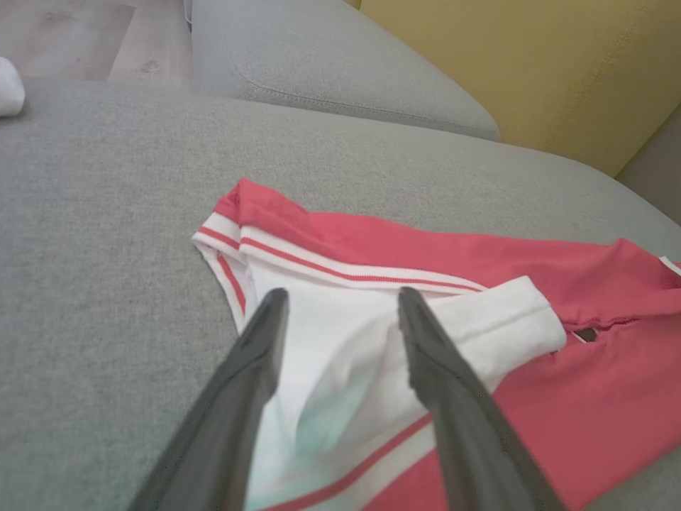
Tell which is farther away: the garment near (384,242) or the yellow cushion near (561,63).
The yellow cushion is further away.
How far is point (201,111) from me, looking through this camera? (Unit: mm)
292 millimetres from the camera.
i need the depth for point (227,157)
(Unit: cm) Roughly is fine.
Estimated at 24 centimetres.
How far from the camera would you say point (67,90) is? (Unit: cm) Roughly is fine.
That's 26 centimetres.
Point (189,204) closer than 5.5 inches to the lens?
No
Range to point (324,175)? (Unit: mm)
The camera is 257 millimetres from point (324,175).
